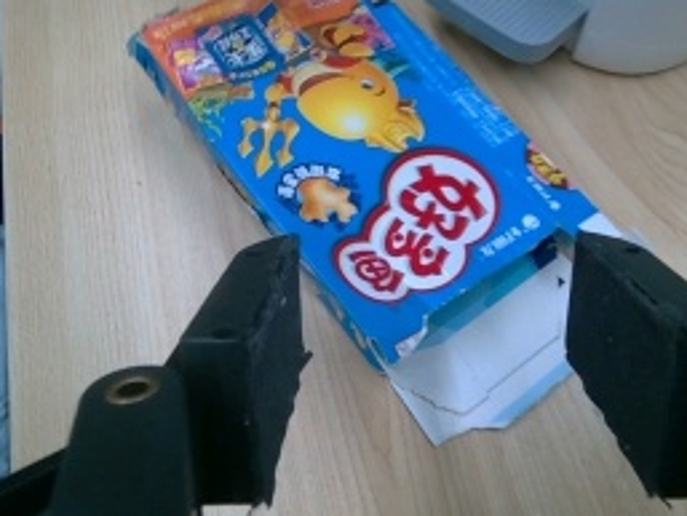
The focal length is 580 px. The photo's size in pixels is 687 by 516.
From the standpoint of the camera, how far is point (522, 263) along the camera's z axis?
0.697 feet

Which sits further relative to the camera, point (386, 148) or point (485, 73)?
point (485, 73)

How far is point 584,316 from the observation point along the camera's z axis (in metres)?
0.10

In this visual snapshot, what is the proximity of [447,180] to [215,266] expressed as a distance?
0.312 feet

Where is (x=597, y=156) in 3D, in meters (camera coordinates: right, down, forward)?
(0.109, -0.044, 0.240)

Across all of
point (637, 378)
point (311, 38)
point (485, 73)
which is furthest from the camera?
point (485, 73)

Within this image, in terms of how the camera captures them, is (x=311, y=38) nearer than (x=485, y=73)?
Yes

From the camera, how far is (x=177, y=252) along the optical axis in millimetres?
233

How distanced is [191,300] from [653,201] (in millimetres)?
189

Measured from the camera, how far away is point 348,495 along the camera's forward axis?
0.639ft

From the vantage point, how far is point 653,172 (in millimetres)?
235

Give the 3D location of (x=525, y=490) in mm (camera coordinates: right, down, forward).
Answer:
(61, 77, 191)

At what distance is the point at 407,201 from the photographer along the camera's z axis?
0.21 meters

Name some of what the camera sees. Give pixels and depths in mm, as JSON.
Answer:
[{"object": "blue snack box", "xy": [356, 167], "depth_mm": 210}]

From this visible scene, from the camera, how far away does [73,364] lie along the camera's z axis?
0.22 meters

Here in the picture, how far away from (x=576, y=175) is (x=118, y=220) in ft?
0.62

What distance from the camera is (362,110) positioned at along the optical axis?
0.22 meters

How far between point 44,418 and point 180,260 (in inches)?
2.79
